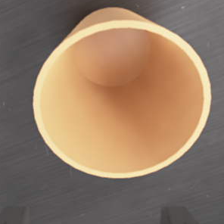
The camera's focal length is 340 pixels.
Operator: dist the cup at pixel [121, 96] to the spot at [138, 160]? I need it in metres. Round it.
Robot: approx 0.06 metres
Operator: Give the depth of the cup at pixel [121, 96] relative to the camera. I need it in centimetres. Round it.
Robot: Somewhere near 24 centimetres.
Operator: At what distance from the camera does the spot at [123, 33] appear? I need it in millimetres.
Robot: 231 millimetres.
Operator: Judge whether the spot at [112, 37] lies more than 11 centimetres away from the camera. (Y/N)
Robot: Y
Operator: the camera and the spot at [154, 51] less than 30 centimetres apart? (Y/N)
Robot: Y
